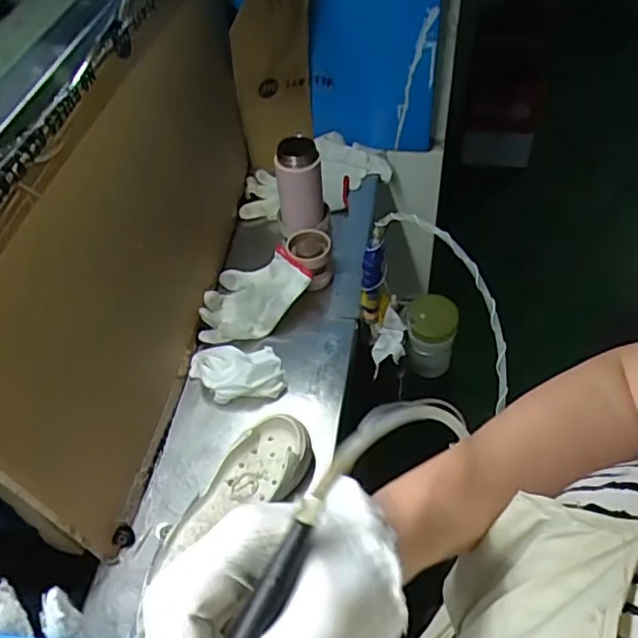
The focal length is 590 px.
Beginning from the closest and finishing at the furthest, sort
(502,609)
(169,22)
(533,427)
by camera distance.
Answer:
(502,609) → (533,427) → (169,22)

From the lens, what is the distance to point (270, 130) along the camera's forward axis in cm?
104.9

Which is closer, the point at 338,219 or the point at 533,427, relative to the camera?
the point at 533,427

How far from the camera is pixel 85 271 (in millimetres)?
771

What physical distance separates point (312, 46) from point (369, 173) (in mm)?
240

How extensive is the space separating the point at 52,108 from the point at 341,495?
1.349 ft

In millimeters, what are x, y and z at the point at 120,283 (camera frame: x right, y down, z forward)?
(-267, -48, 800)

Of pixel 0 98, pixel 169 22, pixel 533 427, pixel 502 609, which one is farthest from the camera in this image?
pixel 169 22

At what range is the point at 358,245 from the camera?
39.45 inches

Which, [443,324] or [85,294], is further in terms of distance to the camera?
[443,324]

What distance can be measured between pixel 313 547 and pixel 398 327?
66.3 cm

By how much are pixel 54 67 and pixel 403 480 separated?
44.5cm

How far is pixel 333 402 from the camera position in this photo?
773 mm

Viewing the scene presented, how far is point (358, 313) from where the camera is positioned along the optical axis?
35.03 inches

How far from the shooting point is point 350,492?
0.28m

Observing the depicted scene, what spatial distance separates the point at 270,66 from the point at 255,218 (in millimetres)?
243

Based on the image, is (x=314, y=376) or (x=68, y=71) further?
(x=314, y=376)

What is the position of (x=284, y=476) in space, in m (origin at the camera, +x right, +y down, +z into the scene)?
(-0.040, 0.180, 0.680)

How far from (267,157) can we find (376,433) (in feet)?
2.90

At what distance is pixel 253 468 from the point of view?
68.8 cm

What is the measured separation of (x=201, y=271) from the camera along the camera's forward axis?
2.937ft

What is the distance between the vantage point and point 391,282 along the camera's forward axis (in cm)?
117.6

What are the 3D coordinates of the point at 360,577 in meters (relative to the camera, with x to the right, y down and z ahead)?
(0.017, 0.108, 0.248)
